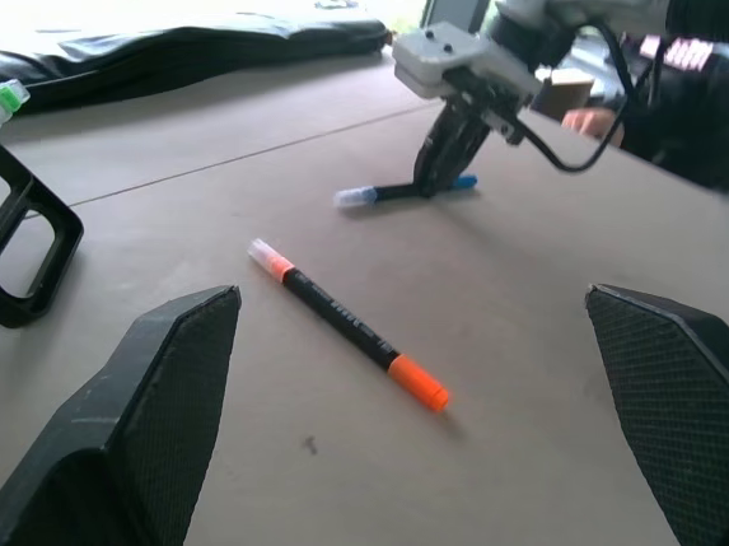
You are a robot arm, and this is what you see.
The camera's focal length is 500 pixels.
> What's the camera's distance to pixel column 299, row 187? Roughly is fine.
38 cm.
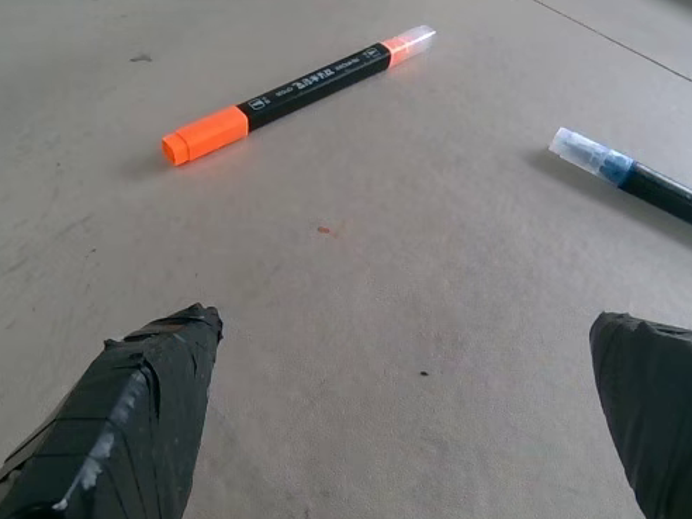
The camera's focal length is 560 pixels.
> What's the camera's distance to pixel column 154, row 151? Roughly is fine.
21 cm.
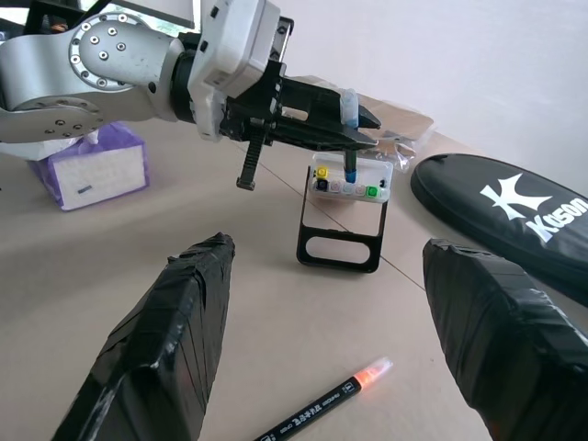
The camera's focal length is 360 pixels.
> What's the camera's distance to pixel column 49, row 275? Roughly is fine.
30 cm.
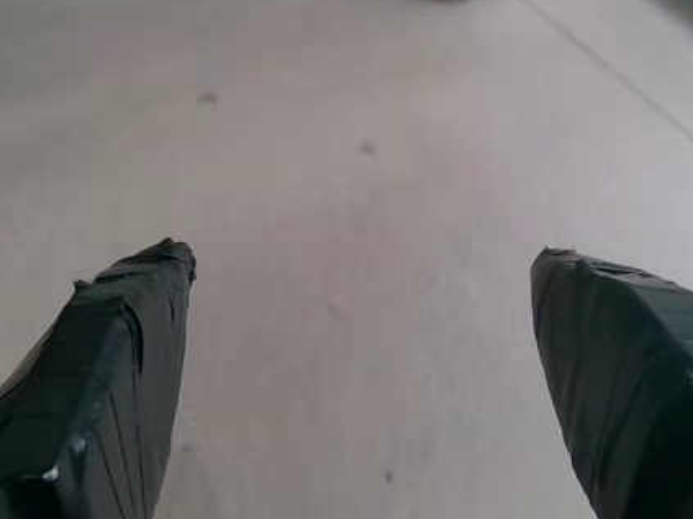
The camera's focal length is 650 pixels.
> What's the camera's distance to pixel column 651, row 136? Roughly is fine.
34 cm.
